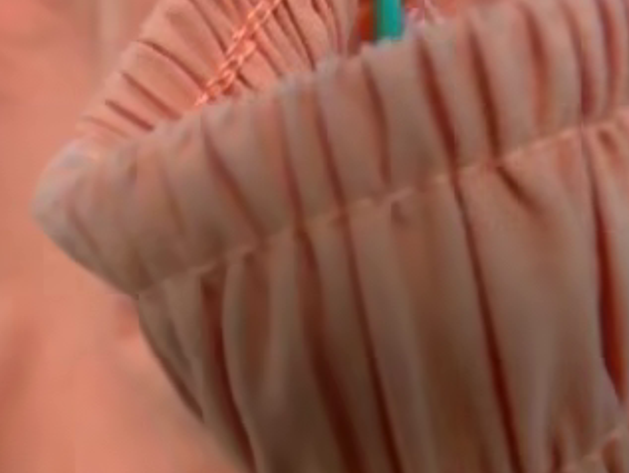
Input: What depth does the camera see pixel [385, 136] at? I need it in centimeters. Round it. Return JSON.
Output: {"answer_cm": 6}
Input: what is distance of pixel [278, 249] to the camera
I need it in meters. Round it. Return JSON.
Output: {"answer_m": 0.06}
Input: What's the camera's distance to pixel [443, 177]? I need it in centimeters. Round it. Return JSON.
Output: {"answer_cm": 6}
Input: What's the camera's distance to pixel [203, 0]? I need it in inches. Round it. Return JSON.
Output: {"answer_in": 3}
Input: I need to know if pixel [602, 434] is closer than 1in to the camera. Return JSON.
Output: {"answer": false}
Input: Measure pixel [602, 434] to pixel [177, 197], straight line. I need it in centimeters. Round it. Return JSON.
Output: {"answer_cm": 4}
